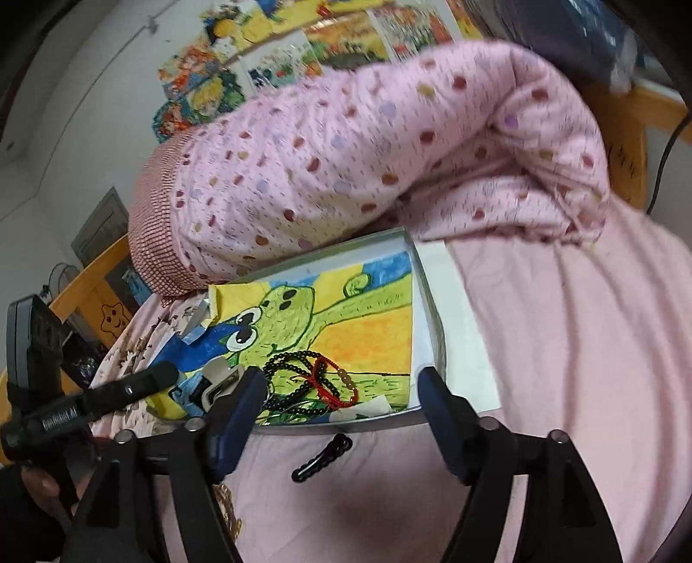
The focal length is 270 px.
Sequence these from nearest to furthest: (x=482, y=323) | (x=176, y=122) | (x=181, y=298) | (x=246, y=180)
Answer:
(x=482, y=323) < (x=246, y=180) < (x=181, y=298) < (x=176, y=122)

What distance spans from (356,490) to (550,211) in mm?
344

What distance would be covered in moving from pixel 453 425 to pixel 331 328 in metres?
0.226

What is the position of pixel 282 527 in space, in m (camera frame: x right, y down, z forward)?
(-0.044, 0.169, 0.143)

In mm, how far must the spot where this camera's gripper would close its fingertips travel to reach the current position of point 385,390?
97

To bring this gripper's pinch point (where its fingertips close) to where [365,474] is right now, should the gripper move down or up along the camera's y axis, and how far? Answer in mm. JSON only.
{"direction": "down", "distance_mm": 87}

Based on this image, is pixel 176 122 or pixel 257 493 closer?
pixel 257 493

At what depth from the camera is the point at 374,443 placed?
179mm

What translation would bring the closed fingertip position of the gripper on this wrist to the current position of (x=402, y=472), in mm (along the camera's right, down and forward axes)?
(41, 81, 24)

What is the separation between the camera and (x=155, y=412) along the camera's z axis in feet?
0.834

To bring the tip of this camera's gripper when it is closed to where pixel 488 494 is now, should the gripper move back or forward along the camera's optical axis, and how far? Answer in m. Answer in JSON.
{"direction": "back", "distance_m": 0.084}

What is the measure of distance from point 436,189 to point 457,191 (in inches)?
1.23

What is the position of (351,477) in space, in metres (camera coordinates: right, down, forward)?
(0.008, 0.128, 0.163)

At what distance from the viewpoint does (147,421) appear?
0.276m

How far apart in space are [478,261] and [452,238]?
0.071 m

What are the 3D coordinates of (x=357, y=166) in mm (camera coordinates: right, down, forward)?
(18, -152, 271)

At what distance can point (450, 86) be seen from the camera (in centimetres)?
19.0

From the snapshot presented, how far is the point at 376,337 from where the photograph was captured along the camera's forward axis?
261 mm

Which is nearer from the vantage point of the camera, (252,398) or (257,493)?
(252,398)

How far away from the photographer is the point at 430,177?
33.1cm

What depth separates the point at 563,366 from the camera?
0.478ft

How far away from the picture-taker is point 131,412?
30.1cm

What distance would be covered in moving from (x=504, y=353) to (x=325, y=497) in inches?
7.04

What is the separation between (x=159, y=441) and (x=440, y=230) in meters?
0.368

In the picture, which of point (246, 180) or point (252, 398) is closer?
point (252, 398)

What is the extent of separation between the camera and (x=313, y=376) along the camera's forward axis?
8.86 inches

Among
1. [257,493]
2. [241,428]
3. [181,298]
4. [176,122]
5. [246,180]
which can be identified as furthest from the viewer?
[176,122]
